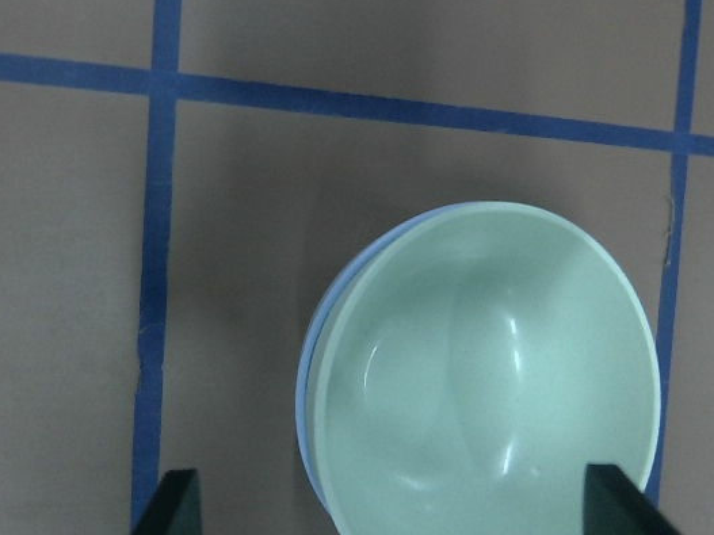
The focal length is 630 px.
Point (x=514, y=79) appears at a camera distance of 11.0 inches.
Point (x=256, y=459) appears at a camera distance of 10.3 inches.
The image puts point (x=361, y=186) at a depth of 10.3 inches.
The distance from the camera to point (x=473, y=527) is 9.7 inches.
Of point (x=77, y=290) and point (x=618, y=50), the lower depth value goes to point (x=77, y=290).
